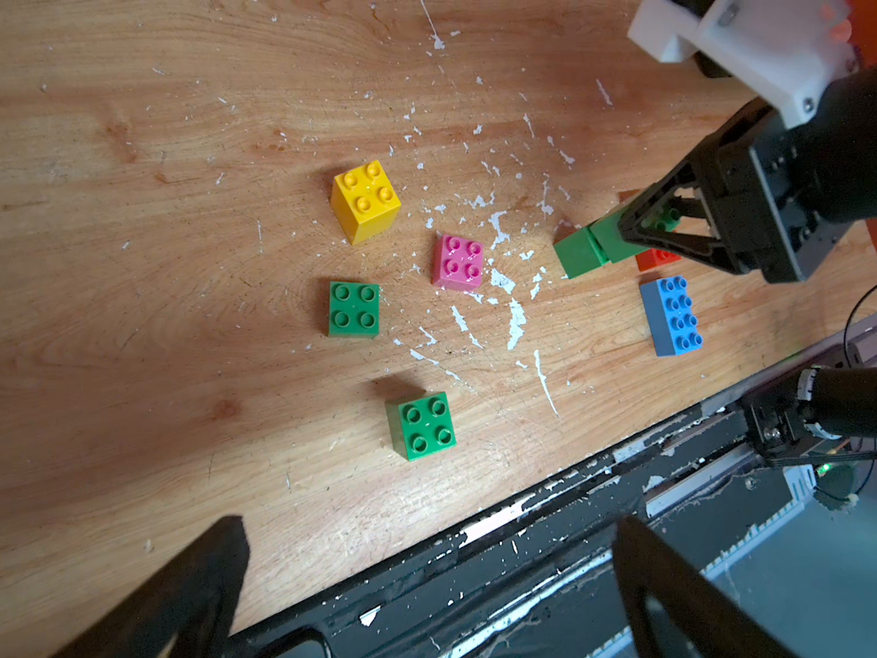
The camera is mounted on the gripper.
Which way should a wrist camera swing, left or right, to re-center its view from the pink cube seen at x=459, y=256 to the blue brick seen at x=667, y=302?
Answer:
right
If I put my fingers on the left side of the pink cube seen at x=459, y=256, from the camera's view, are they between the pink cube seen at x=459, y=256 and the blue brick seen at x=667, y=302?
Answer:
no
